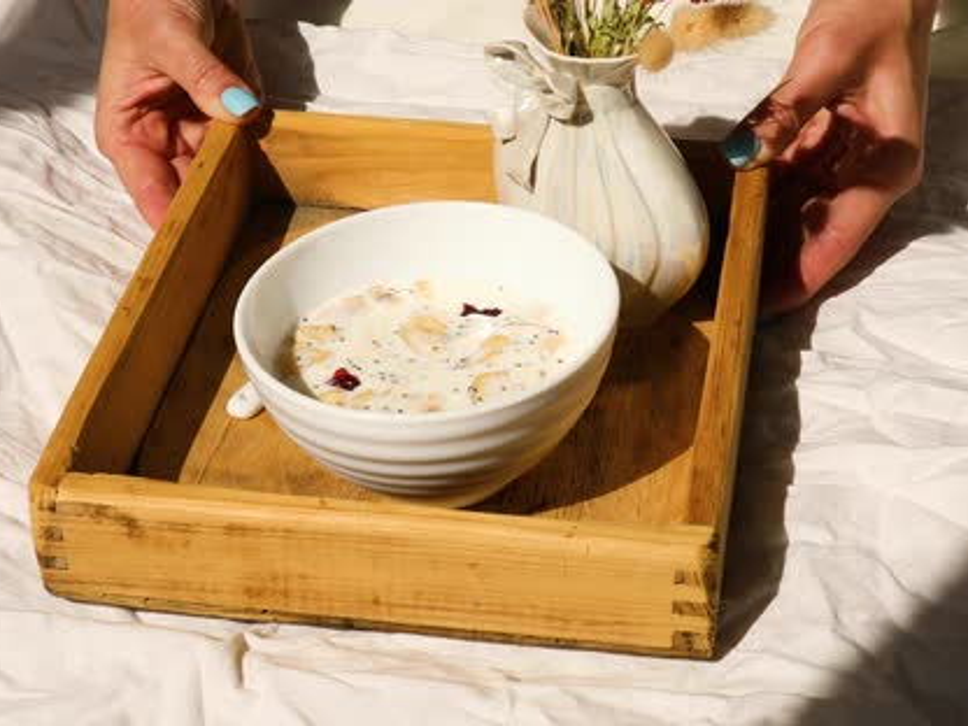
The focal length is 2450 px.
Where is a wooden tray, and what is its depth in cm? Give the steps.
Pixel: (338, 538)
Edge pixels: (73, 399), (729, 468)
Size in pixels = √((729 − 73)² + (468 − 399)²) = 660 px
True size ≈ 25.3 cm
Depth = focal length × true size / size in pixels = 2450 × 25.3 / 660 = 93.9 cm
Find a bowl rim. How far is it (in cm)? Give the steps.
Pixel: (452, 415)
Edge pixels: (233, 340), (620, 299)
Size in pixels = √((620 − 233)² + (340 − 299)²) = 389 px
True size ≈ 14.6 cm
Depth = focal length × true size / size in pixels = 2450 × 14.6 / 389 = 92.0 cm
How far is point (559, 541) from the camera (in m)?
0.88
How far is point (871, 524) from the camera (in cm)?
98.1
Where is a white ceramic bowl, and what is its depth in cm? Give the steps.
Pixel: (433, 254)
Edge pixels: (243, 361), (615, 324)
Size in pixels = √((615 − 243)² + (361 − 324)²) = 374 px
True size ≈ 14.8 cm
Depth = focal length × true size / size in pixels = 2450 × 14.8 / 374 = 97.0 cm
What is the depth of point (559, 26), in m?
0.98
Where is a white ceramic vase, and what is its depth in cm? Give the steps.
Pixel: (601, 171)
Edge pixels: (508, 43), (687, 289)
Size in pixels = √((687 − 508)² + (289 − 43)²) = 304 px
True size ≈ 12.5 cm
Depth = focal length × true size / size in pixels = 2450 × 12.5 / 304 = 100.7 cm
